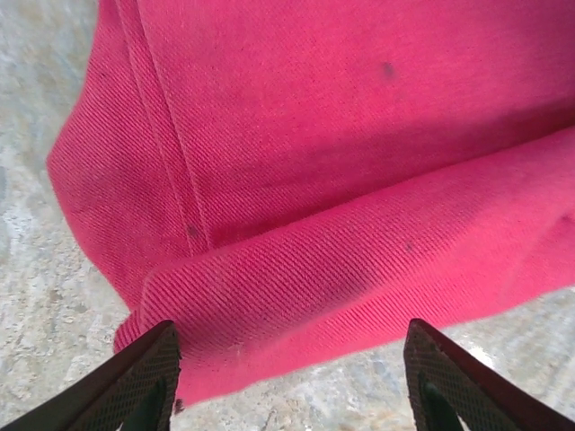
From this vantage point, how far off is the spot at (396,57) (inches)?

About 5.3 inches.

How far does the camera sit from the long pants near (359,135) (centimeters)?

14.3 centimeters.

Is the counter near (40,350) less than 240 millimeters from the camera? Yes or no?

Yes

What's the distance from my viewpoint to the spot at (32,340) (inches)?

Approximately 6.9 inches.

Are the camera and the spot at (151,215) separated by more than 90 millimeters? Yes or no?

Yes

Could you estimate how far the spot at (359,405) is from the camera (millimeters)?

Estimated at 193 millimeters.

